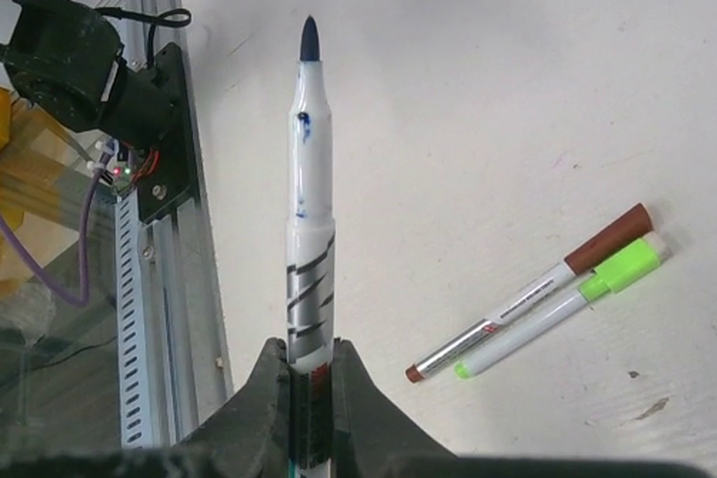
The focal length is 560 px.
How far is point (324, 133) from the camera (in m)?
0.100
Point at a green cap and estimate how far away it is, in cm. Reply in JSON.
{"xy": [642, 257], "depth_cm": 24.6}
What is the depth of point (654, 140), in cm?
26.8
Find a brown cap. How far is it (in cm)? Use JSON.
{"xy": [633, 224], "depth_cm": 25.2}
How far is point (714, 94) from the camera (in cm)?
25.8
